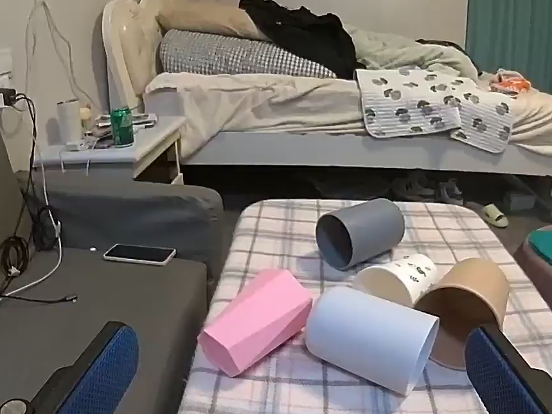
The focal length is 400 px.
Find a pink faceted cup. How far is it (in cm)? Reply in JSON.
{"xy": [252, 330], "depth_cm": 31.9}
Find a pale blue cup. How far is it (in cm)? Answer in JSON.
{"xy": [372, 338], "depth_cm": 29.5}
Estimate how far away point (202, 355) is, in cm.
34.4
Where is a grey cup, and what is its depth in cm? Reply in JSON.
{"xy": [361, 232], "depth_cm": 46.2}
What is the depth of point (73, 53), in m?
1.187
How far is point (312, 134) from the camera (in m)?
1.533
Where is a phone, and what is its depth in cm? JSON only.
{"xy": [139, 253], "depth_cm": 84.9}
